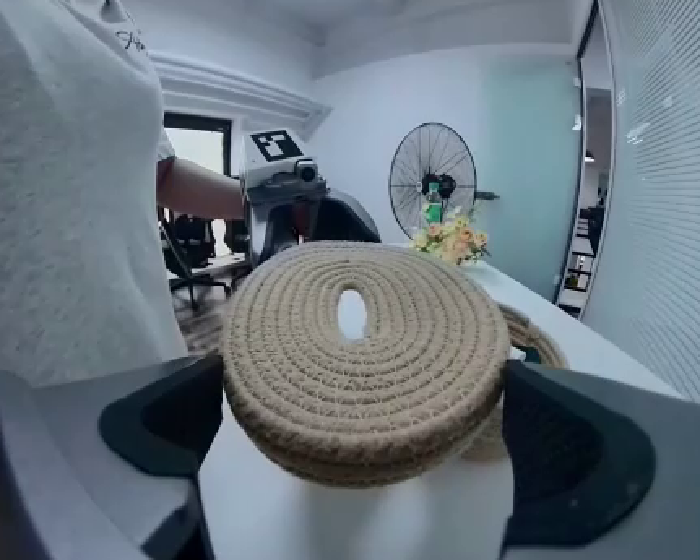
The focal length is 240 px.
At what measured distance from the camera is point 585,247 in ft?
5.411

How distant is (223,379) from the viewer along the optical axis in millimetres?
112

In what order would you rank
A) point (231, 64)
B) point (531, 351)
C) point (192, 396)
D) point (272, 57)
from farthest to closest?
1. point (272, 57)
2. point (231, 64)
3. point (531, 351)
4. point (192, 396)

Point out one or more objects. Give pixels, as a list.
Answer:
- standing fan [431, 176]
- lid [366, 353]

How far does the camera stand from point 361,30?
2.114 metres

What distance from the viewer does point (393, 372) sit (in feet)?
0.323

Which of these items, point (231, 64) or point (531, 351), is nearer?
point (531, 351)

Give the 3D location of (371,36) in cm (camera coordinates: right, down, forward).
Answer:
(22.8, -288.6, 208.1)

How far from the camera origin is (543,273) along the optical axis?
1.902 metres

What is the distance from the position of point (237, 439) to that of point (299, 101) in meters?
3.192

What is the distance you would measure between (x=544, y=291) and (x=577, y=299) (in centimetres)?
43.2

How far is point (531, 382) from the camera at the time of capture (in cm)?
8.1

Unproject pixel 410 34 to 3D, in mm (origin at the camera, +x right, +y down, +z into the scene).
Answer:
(641, -2632, 1835)

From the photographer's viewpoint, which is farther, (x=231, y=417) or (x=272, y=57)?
(x=272, y=57)

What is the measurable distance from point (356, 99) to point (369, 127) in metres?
0.426

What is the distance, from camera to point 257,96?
215.4 centimetres

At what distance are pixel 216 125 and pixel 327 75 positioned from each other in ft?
5.207

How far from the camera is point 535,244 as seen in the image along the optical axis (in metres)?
1.864
